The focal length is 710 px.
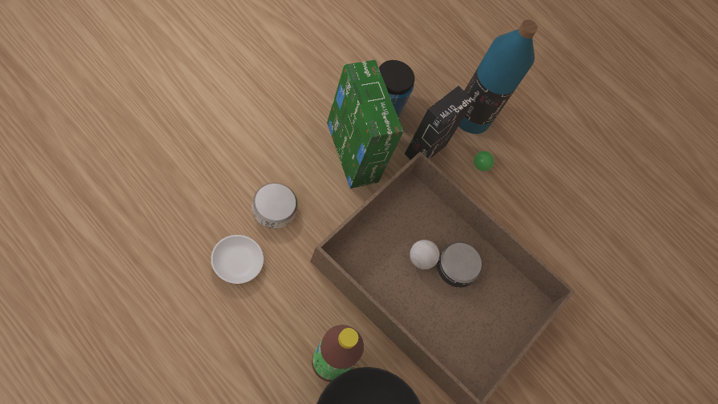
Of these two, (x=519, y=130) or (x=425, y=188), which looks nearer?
(x=425, y=188)

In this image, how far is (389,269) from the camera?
1.373 metres

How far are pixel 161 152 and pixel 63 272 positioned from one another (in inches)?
11.41

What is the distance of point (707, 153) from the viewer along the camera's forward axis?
165.7 centimetres

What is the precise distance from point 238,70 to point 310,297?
1.693 ft

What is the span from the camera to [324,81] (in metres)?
1.532

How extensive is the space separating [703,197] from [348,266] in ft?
2.756

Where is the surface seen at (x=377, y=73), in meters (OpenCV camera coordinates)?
(0.033, -0.237, 1.311)

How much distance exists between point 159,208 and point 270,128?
27.8cm

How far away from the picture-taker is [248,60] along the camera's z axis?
1.516 m

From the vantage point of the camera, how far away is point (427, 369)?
128.2 cm

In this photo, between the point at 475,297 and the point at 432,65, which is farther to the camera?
the point at 432,65

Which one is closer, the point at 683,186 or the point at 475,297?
the point at 475,297

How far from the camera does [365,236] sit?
4.568ft

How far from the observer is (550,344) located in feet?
4.513

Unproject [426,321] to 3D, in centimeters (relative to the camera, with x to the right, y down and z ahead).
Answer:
(12.8, 22.6, 134.2)

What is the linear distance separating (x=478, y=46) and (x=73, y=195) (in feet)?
3.091

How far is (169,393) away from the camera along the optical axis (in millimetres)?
1201

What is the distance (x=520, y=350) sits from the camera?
1297 mm

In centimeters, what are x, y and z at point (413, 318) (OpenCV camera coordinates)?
(10.3, 21.9, 134.0)

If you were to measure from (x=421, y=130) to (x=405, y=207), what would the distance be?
0.160 metres
